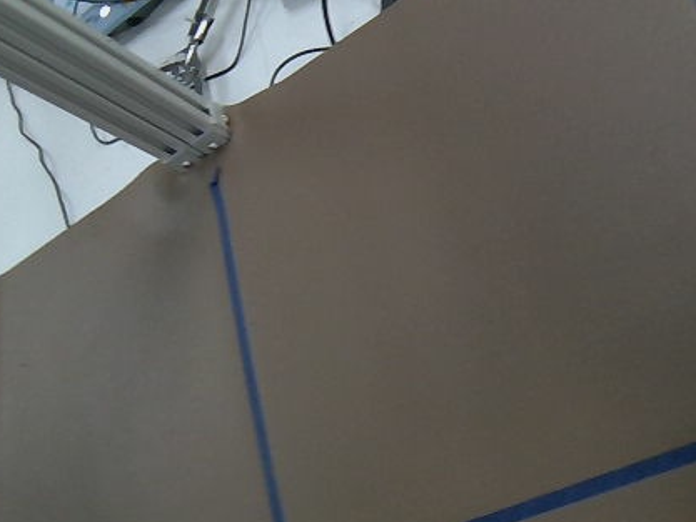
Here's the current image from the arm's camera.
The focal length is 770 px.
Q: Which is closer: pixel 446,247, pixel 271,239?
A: Pixel 446,247
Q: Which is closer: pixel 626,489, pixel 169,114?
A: Pixel 626,489
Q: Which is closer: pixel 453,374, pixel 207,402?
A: Pixel 453,374
